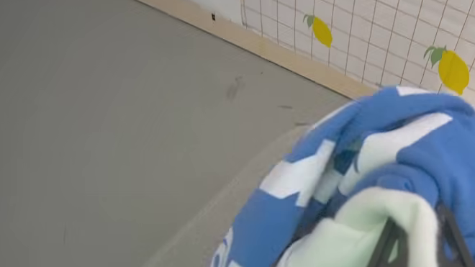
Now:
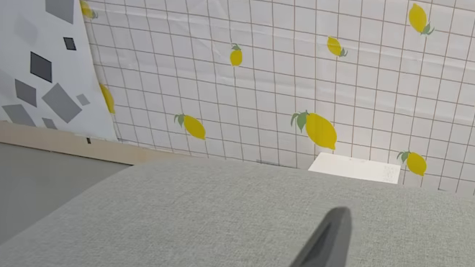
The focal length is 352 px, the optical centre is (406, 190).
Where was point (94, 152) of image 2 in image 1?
[217, 29]
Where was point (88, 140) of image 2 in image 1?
[212, 16]
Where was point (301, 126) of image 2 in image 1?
[433, 61]
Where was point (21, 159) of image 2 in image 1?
[148, 21]
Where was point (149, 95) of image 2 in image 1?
out of view
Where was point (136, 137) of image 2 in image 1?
[260, 26]
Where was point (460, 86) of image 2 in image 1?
out of view
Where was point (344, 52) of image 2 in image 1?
out of view
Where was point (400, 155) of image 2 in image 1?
out of view
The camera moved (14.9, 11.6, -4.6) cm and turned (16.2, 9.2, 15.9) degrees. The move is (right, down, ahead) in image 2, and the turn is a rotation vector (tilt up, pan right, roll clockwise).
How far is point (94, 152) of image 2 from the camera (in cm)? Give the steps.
Match in image 1: (217, 29)
Lens distortion: too large to triangulate
Depth ≈ 98.4 cm
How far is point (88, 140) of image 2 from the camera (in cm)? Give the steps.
Match in image 1: (212, 16)
Lens distortion: too large to triangulate
Depth ≈ 96.6 cm
